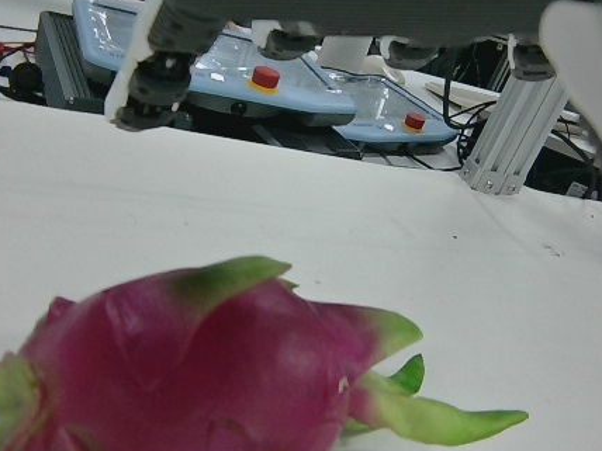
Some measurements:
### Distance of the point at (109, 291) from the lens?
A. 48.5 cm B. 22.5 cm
B

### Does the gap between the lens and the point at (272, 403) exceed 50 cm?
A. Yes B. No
B

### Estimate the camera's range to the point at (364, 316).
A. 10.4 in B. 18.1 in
A

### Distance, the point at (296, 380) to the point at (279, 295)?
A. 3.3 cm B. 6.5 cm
A

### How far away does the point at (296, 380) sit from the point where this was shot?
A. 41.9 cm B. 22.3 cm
B

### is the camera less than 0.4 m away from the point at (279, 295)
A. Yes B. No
A

